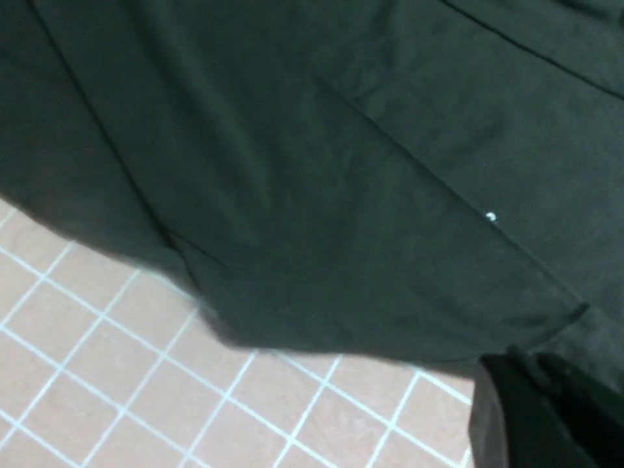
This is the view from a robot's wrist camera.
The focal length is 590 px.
The tablecloth at <6, 357> lies at roughly 361 mm from the camera.
The direct distance between the tablecloth at <6, 357> and the spot at <343, 274> works out to 219 mm.
Depth-wise, of the spot at <439, 187> and the spot at <574, 412>, the nearer is the spot at <574, 412>.
The z-distance from the camera to the spot at <513, 435> is 84 mm.
In camera coordinates, the spot at <303, 103> has a depth of 457 mm.
The estimated depth of the spot at <343, 274> from the camera is 401 mm.
The spot at <188, 277> lies at a distance from the spot at <303, 103> of about 164 mm.
Checking the spot at <188, 277> against the spot at <559, 161>, the one with less depth is the spot at <188, 277>.
